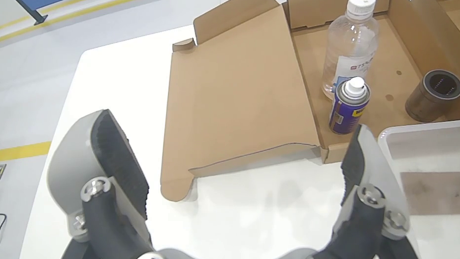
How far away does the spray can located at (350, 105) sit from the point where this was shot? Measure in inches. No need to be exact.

It's 12in away.

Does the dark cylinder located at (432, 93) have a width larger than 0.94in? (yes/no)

Yes

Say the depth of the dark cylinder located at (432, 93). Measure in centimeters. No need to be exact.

Depth: 31cm.

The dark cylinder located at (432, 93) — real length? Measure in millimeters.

82mm, roughly.

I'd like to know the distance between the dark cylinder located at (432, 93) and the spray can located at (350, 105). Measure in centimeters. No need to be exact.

12cm or so.

